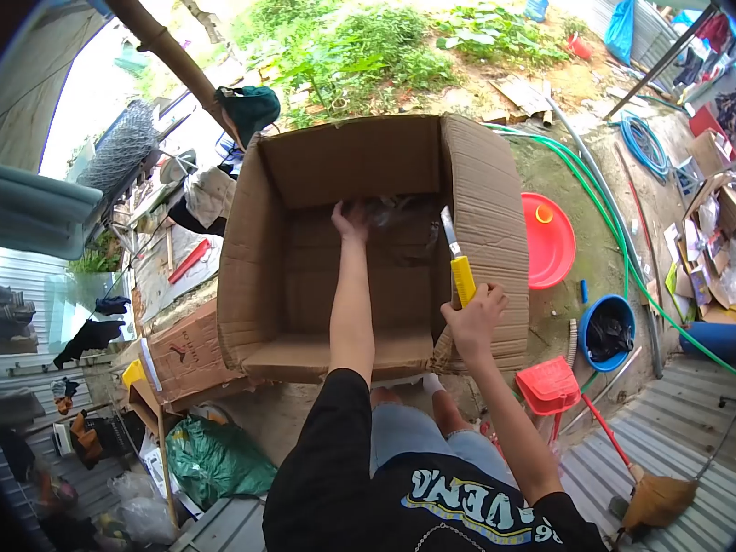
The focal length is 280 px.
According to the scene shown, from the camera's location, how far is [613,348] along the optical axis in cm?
102.3

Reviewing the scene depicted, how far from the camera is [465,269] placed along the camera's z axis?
422mm

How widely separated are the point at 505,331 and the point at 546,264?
99.4 centimetres

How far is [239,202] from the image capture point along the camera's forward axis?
0.556 meters

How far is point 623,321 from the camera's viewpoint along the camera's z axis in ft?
3.312

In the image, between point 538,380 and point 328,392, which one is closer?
point 328,392

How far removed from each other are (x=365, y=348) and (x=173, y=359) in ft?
4.052

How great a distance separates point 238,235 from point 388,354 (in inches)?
16.05

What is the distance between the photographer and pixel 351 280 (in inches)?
19.11

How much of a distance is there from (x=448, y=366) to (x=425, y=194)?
1.358 feet

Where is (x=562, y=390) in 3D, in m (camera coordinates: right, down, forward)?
(0.849, 0.504, 0.950)

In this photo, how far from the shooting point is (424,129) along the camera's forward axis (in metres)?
0.539

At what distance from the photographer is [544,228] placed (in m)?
1.202

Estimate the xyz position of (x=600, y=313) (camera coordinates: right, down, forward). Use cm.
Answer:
(122.4, 19.5, 110.9)

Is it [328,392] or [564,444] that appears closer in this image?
[328,392]

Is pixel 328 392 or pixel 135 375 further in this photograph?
pixel 135 375

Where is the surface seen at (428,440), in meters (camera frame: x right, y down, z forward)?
(0.133, 0.375, 0.554)

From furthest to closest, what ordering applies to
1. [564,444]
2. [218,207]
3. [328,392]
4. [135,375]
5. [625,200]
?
1. [135,375]
2. [625,200]
3. [564,444]
4. [218,207]
5. [328,392]

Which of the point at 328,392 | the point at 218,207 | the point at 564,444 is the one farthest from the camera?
the point at 564,444

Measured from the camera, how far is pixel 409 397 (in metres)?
1.207

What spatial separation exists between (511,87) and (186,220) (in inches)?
97.51

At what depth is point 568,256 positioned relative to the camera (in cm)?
114.8

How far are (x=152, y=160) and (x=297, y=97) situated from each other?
124.1cm
